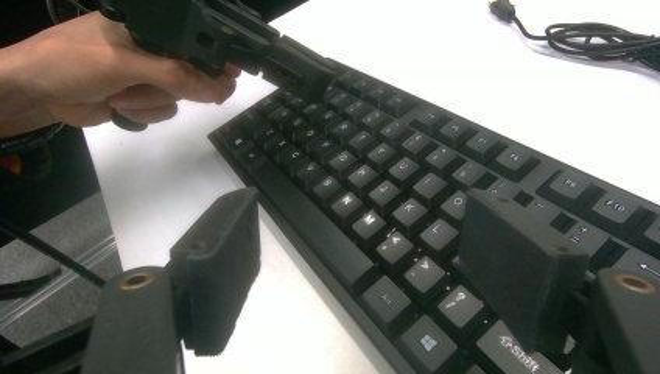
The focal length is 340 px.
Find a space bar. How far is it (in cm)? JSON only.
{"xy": [343, 257], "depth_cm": 16.5}
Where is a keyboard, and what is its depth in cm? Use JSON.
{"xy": [363, 162], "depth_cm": 20.8}
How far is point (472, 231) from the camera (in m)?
0.090
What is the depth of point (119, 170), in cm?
30.3
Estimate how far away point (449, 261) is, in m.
0.149
